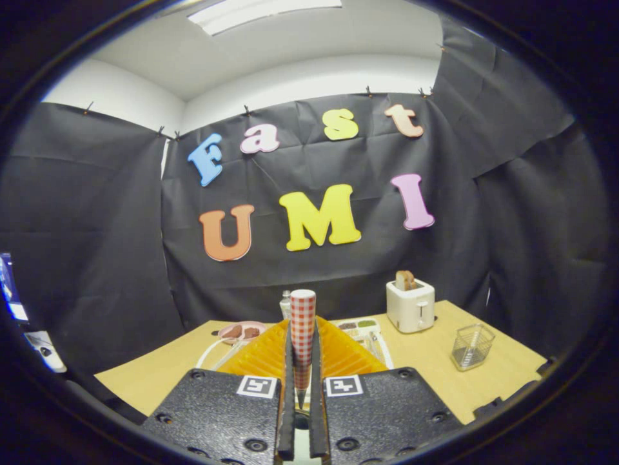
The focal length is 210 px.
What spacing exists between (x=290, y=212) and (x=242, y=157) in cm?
47.7

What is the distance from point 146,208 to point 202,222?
1.273 ft

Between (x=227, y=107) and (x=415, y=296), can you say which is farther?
(x=227, y=107)

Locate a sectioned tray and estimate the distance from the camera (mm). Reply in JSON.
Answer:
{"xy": [360, 328], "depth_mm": 665}

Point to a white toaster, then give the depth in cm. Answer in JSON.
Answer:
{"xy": [411, 304], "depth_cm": 57.0}

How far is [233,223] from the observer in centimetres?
101.7

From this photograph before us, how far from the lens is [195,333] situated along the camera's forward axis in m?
0.733

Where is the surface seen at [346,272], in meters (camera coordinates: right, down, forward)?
(0.172, 0.212, 0.934)

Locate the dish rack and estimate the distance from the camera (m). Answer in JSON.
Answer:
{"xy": [211, 352], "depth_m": 0.552}

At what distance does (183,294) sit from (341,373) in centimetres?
121.2

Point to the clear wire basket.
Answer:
(472, 347)

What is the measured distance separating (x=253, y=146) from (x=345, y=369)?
1227 mm

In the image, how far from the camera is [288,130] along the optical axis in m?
1.059

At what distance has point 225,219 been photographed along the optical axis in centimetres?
102.3

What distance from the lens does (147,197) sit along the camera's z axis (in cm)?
93.7

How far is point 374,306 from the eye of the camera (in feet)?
2.947

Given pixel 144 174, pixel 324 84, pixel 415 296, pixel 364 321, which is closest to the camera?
pixel 415 296

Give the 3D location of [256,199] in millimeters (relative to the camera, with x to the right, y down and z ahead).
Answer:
(-269, -191, 1023)

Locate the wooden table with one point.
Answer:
[169,374]

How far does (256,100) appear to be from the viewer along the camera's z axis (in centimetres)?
122.0

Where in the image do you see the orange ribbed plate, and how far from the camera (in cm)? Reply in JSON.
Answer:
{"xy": [266, 355], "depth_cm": 8.7}

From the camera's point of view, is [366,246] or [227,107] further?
[227,107]

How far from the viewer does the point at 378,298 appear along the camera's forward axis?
2.958 feet
